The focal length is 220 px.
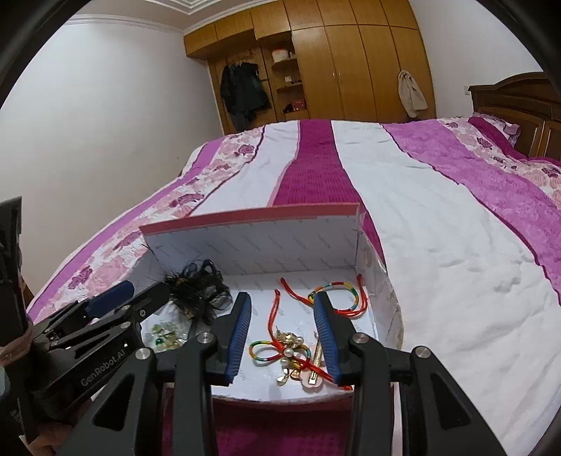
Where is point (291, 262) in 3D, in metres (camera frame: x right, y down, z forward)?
(0.012, 0.021, 0.246)

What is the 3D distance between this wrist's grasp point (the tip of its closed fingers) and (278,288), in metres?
0.10

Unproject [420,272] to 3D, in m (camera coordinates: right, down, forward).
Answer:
(0.154, 0.031, 0.199)

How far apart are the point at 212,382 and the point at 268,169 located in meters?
0.69

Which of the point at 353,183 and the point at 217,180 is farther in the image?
the point at 217,180

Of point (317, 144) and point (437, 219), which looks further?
point (317, 144)

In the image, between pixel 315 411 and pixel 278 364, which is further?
pixel 278 364

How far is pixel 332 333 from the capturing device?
81 millimetres

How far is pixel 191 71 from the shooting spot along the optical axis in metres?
2.02

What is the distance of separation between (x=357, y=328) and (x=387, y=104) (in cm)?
261.1

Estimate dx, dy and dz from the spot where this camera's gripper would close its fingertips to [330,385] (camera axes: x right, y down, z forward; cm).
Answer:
(3.6, 6.8, 0.2)

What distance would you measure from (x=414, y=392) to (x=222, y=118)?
352.6 cm

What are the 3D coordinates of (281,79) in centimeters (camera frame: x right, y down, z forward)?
(1.6, -223.9, 230.9)

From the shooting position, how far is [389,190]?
0.40 m

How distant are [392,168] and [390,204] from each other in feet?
0.84

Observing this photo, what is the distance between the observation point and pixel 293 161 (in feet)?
2.50

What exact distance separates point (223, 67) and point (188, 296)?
3533mm

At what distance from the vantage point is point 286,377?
0.474 feet

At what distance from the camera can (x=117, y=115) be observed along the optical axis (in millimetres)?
1221

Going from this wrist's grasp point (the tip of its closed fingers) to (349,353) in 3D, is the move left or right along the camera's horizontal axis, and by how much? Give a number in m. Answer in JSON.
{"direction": "right", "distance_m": 0.025}

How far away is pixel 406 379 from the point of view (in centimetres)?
5.9

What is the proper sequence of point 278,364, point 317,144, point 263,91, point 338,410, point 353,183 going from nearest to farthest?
point 338,410 → point 278,364 → point 353,183 → point 317,144 → point 263,91

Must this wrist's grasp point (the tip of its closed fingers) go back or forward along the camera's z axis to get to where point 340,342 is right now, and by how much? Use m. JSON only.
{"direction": "back", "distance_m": 0.055}

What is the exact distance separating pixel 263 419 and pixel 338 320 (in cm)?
10.3

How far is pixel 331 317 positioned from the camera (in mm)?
91

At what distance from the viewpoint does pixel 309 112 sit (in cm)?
212.5

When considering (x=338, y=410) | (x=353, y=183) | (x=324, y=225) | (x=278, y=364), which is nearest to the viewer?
(x=338, y=410)
